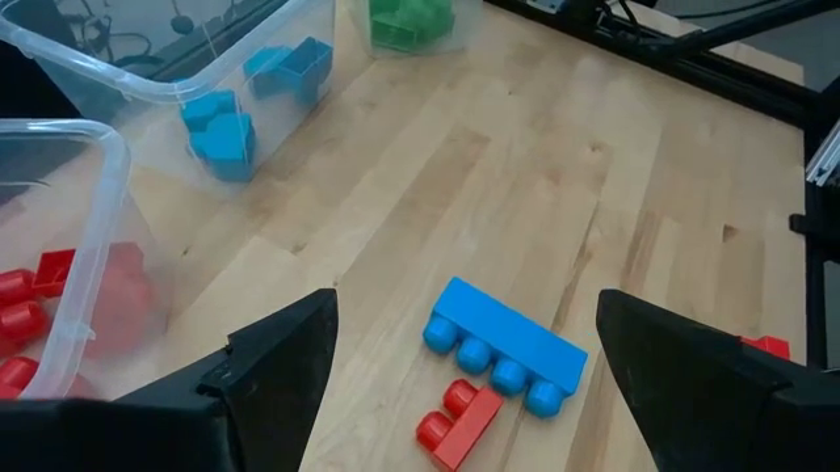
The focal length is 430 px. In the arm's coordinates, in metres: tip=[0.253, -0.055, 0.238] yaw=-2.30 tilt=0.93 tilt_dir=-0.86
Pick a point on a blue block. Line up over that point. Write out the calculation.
Blue block: pixel (505, 344)
Spot straight below the gripper: (380, 446)
Gap right in the image ≈ 0.095 m
Gap up in the image ≈ 0.073 m
Image right, in the arm's axes = (cos(yaw), sin(yaw)) = (cos(-2.30), sin(-2.30)) = (-0.666, -0.746)
Image up, in the arm's axes = (-sin(yaw), cos(yaw)) = (0.746, -0.666)
Move = gap right × image right + gap up × image up = 0.095 × (-0.666, -0.746) + 0.073 × (0.746, -0.666) = (-0.009, -0.119) m
New position = tip + move = (0.253, -0.055) + (-0.009, -0.119) = (0.244, -0.174) m
Length of the move = √((-0.009)² + (-0.119)²) = 0.119 m
Lined up before moving (within 0.02 m)? 0.119 ≥ 0.02, so no
